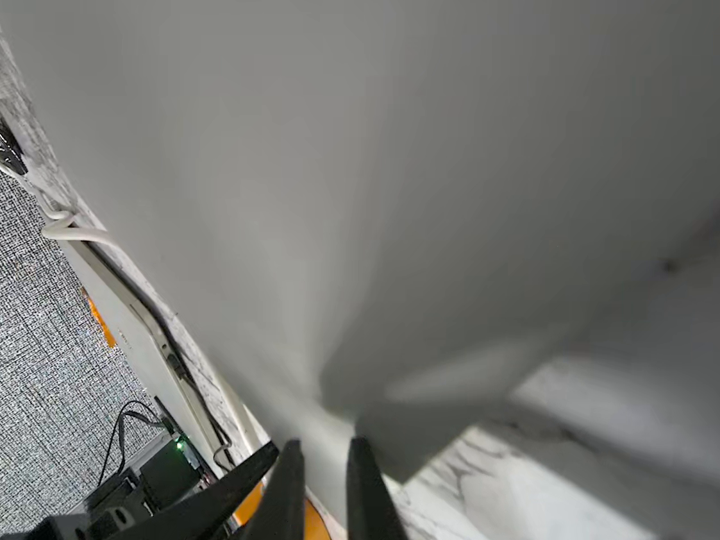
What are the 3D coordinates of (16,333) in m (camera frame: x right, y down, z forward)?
(-0.547, 0.092, 0.657)

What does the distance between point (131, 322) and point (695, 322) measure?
1.103ft

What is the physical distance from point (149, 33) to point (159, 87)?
1.1cm

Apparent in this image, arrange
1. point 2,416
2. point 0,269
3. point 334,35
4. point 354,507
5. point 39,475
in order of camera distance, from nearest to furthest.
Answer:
point 334,35
point 354,507
point 0,269
point 2,416
point 39,475

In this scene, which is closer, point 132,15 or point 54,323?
point 132,15

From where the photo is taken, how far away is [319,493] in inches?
6.99

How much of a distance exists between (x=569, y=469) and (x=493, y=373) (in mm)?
18

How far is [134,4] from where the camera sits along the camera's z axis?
0.275ft

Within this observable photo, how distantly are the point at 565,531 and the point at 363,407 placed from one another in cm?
4.9

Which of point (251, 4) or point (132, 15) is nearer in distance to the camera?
point (251, 4)

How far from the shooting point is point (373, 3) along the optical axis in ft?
0.16

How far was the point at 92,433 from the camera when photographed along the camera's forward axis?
0.81 m

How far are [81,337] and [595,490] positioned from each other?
2.774 feet

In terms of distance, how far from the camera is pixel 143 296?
0.990 feet

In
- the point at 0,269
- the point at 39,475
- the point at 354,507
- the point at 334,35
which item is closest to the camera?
the point at 334,35

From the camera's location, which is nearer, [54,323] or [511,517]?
[511,517]

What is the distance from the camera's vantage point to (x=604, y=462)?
0.07 m

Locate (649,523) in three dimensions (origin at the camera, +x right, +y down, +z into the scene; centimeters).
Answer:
(4.2, 3.4, 7.0)

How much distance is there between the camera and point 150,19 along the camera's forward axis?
0.272 ft

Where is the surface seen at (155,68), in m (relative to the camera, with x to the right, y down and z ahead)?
(-0.047, -0.043, 0.091)

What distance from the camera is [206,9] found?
68 mm

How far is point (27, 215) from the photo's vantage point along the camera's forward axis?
2.015 ft

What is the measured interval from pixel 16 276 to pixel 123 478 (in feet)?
1.14
